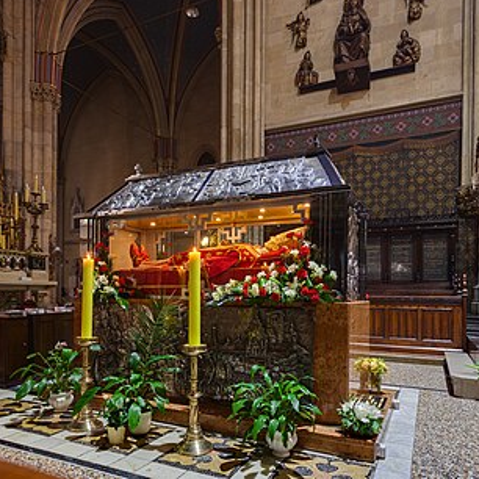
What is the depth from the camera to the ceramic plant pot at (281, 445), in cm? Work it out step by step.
Opposite edges: (265, 440), (298, 440)
Actual size parallel to the image plane: about 21.2 cm
Size in the image = 298 - 265 = 33 px
Focal length: about 430 px
Distance from the camera = focal length * actual size / size in the image = 430 * 21.2 / 33 = 276.2 cm
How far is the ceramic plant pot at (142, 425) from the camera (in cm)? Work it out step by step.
Opposite edges: (151, 411), (135, 435)
Actual size parallel to the image plane: about 21.2 cm
Size in the image = sqrt((151 - 135)^2 + (435 - 411)^2) = 29 px
Distance from the camera = focal length * actual size / size in the image = 430 * 21.2 / 29 = 314.3 cm
